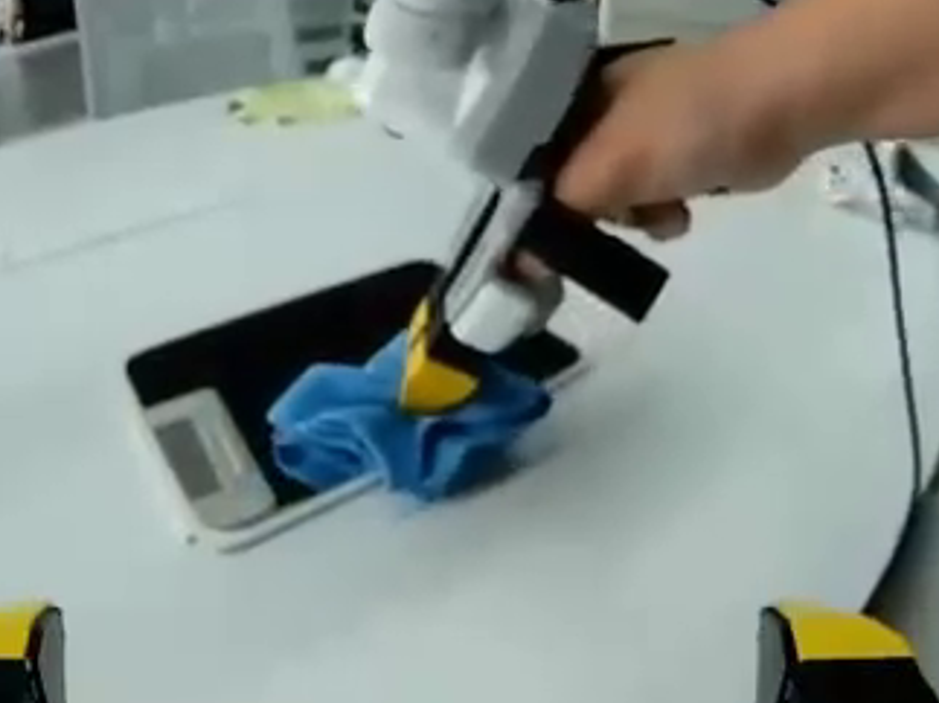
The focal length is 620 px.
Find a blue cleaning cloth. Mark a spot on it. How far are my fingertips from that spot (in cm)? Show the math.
Where the fingertips would meet: at (383, 579), depth ≈ 12.4 cm
Blue cleaning cloth: at (338, 422), depth ≈ 26.8 cm
Forward = object depth − fingertip depth = 26.8 − 12.4 = 14.4 cm
Right of the fingertips ≈ -2.2 cm
Down from the fingertips ≈ -1.5 cm
Straight-line distance = √(forward² + right² + down²) = √(14.4² + (-2.2)² + (-1.5)²) = 14.6 cm
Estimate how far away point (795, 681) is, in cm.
6.8
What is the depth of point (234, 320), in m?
0.387
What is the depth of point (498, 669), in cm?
19.7
